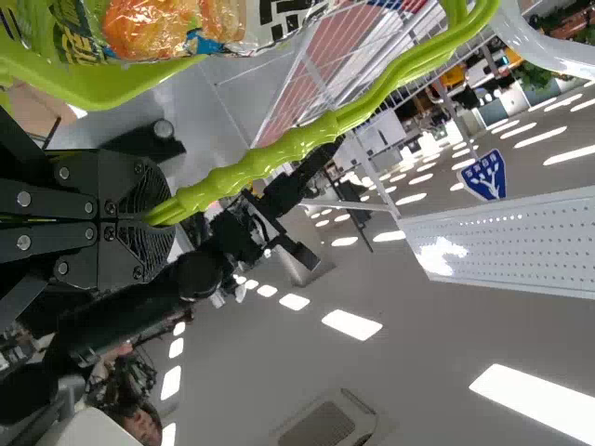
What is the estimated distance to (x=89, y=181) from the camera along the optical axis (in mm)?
146

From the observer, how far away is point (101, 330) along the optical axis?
47.6 cm

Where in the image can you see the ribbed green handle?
(279, 153)

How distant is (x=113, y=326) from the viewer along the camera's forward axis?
477 mm

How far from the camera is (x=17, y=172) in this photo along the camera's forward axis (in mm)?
128

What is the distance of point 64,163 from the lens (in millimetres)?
139

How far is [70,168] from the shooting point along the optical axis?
14.0 cm

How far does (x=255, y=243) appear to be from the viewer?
50.9cm
